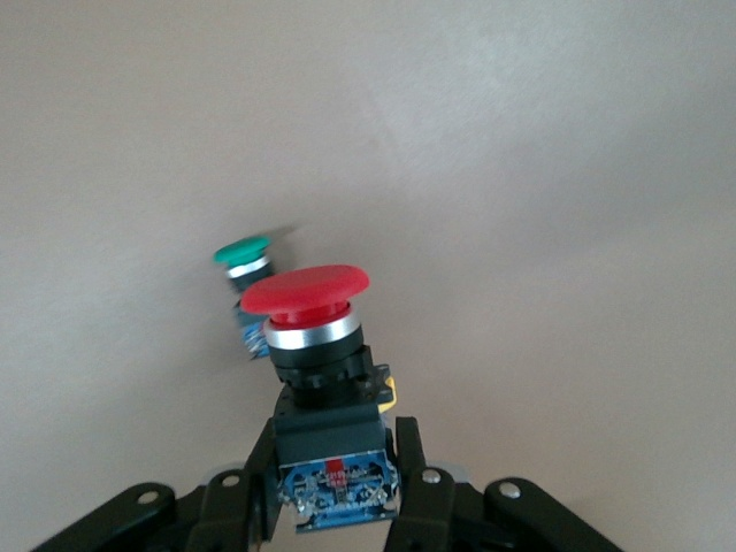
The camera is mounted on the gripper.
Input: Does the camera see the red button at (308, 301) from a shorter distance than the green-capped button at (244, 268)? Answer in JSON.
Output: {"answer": true}
